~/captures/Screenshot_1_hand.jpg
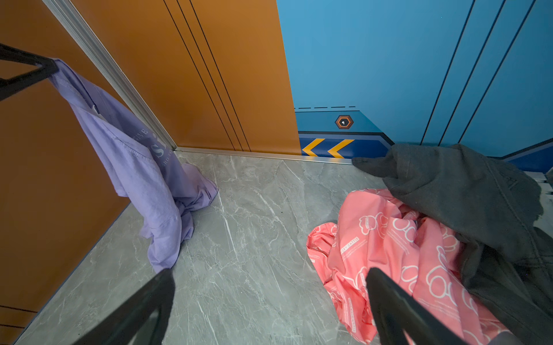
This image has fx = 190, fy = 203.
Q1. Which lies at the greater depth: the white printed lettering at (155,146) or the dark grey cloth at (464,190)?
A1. the white printed lettering

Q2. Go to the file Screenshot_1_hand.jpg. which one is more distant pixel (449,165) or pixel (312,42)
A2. pixel (312,42)

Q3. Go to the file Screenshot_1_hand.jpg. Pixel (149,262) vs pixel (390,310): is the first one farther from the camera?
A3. yes

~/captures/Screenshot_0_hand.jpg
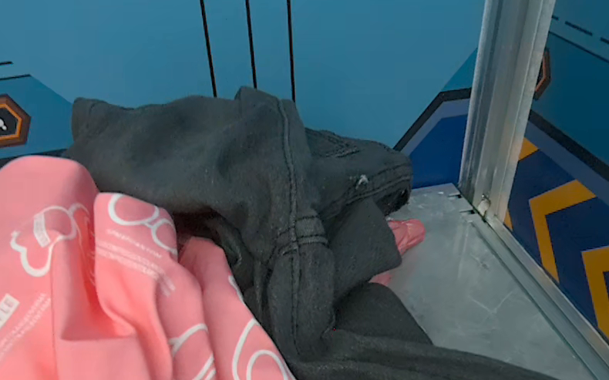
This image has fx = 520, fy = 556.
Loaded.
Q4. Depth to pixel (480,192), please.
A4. 0.563 m

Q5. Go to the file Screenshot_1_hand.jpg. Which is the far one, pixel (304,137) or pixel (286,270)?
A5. pixel (304,137)

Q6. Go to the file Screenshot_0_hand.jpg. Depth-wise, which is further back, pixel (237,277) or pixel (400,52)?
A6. pixel (400,52)

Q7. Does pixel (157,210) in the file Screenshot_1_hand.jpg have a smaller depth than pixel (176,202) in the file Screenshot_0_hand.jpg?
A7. no

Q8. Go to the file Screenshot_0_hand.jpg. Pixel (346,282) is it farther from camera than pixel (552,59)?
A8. no

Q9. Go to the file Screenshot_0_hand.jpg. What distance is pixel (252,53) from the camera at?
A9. 0.482 m

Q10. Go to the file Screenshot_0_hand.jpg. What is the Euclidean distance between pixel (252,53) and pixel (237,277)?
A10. 0.274 m

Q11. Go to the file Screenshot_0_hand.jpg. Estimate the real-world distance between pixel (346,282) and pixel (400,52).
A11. 0.313 m

